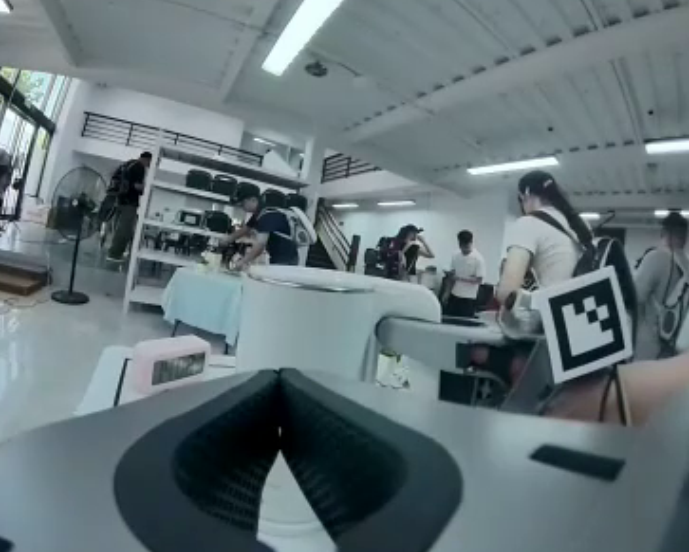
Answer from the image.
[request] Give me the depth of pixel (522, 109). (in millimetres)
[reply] Roughly 2573 mm from the viewpoint.
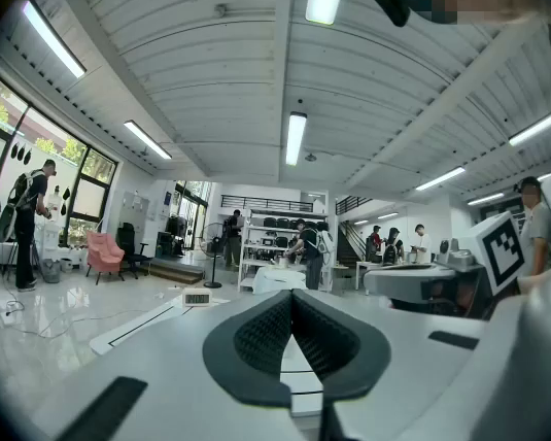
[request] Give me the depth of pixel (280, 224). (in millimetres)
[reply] Roughly 3413 mm from the viewpoint.
